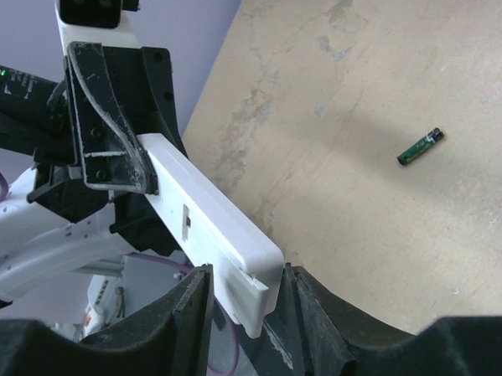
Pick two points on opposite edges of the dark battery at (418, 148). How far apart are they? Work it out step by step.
Real size ≈ 4.2 cm
Opposite edges: (400, 162), (441, 131)
Apparent size = sqrt((441 - 400)^2 + (162 - 131)^2) = 51 px
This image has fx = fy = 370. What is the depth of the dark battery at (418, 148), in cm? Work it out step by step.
Depth = focal length * real size / apparent size = 370 * 4.2 / 51 = 30.5 cm
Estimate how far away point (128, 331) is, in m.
0.071
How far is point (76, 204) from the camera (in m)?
0.379
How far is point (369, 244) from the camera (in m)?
0.347
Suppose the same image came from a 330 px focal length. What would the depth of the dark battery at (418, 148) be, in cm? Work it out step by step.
Depth = focal length * real size / apparent size = 330 * 4.2 / 51 = 27.2 cm
